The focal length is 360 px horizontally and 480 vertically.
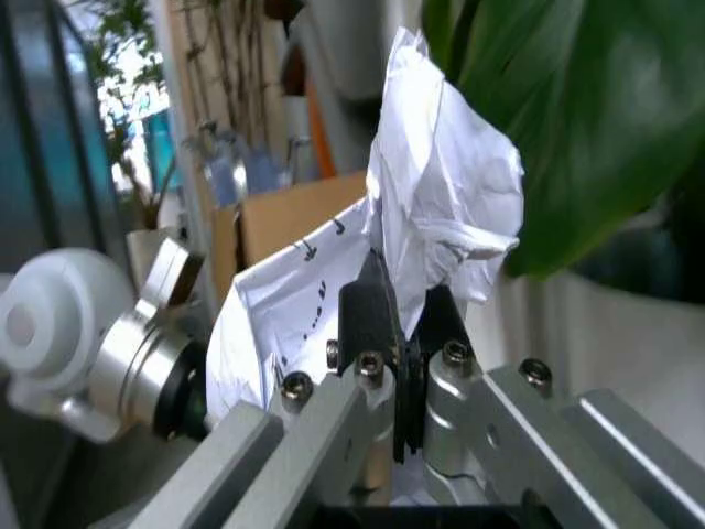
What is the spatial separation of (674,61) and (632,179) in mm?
50

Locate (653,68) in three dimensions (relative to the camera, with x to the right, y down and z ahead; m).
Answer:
(0.176, -0.086, 0.204)

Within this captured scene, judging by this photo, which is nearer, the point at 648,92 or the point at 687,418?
the point at 648,92

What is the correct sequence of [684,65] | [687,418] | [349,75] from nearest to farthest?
[684,65]
[687,418]
[349,75]

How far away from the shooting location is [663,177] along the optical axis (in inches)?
8.11

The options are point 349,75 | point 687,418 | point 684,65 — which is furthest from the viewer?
point 349,75

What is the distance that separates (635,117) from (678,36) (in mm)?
34

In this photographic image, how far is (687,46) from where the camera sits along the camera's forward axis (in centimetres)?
19.2

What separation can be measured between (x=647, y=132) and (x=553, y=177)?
0.054m

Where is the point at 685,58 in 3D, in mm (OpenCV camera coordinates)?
(184, -85, 193)

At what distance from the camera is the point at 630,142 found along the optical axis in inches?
8.35

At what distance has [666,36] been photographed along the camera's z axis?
0.200m

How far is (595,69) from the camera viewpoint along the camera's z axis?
227mm

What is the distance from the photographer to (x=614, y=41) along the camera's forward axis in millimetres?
219

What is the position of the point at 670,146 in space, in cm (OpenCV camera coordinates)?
(18.2, -5.1, 20.0)

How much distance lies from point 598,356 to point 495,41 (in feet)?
1.036

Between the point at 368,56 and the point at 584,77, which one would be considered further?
the point at 368,56

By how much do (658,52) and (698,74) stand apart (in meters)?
0.023

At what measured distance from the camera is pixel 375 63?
990 millimetres

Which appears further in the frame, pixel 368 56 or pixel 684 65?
pixel 368 56

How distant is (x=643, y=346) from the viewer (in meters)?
0.364

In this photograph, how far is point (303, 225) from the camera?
732 millimetres

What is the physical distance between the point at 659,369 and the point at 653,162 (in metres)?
0.233
